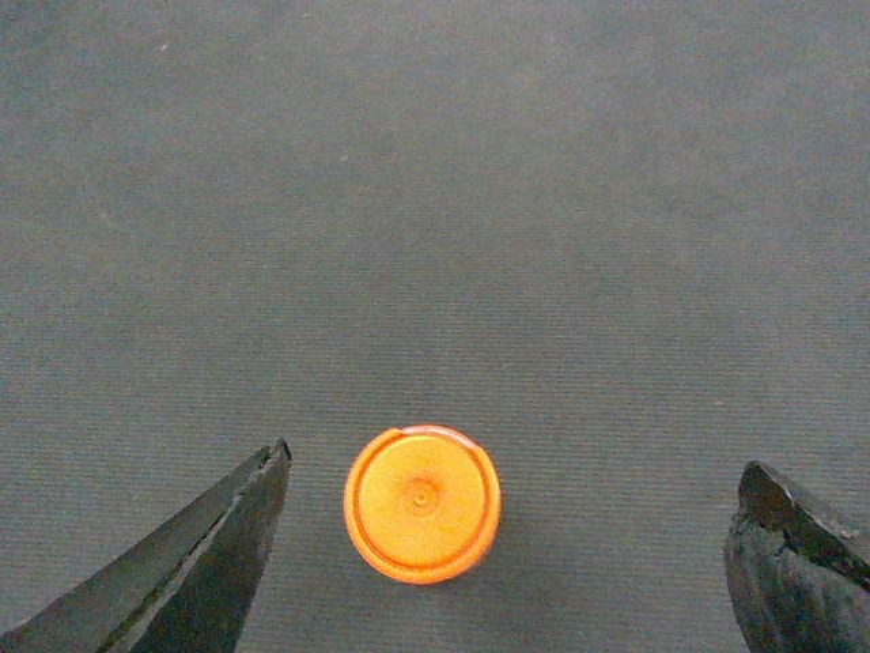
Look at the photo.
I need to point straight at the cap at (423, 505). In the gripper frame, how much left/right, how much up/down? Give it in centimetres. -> left: 1.6, down: 5.6
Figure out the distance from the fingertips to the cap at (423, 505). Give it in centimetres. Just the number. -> 7.2
